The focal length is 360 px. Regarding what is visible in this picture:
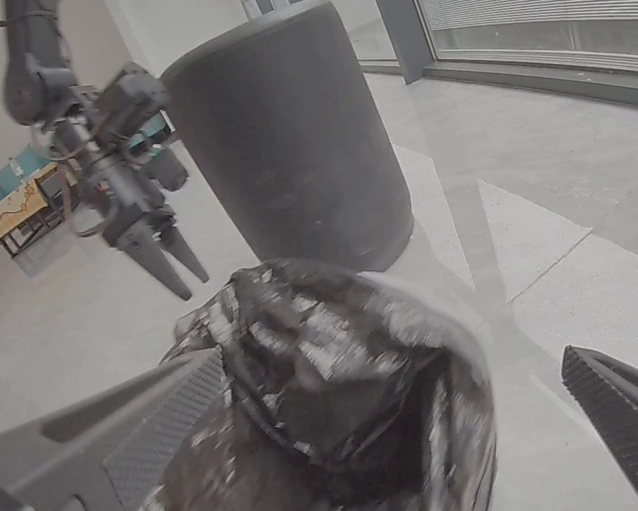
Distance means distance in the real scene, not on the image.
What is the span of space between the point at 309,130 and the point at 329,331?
32.8 cm

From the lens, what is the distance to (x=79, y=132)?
31.0 cm

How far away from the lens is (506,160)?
2.308 feet

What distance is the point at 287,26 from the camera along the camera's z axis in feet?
1.299

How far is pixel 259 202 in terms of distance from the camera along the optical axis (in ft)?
1.734

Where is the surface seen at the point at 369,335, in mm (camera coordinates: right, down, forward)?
(26, 43, 193)

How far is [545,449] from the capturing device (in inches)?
12.52

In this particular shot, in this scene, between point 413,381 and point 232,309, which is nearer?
point 413,381

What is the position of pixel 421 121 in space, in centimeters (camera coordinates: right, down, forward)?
(32.4, -42.4, 106.6)

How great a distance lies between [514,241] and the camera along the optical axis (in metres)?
0.536

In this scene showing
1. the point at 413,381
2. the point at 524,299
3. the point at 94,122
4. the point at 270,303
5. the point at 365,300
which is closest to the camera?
the point at 413,381

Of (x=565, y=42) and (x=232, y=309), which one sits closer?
(x=232, y=309)

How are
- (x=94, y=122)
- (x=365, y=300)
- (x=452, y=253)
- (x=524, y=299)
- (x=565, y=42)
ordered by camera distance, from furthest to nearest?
1. (x=565, y=42)
2. (x=452, y=253)
3. (x=524, y=299)
4. (x=94, y=122)
5. (x=365, y=300)

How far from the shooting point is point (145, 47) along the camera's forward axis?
3.032 meters

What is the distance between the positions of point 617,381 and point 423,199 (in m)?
0.716

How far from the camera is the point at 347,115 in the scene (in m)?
0.487

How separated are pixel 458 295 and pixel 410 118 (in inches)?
31.90

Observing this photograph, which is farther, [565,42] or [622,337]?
[565,42]

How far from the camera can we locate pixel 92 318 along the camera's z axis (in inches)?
41.49

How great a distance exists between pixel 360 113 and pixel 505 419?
17.75 inches

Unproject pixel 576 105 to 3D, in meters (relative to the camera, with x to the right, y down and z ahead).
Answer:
(0.661, -0.365, 0.722)

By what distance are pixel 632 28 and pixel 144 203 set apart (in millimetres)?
1036
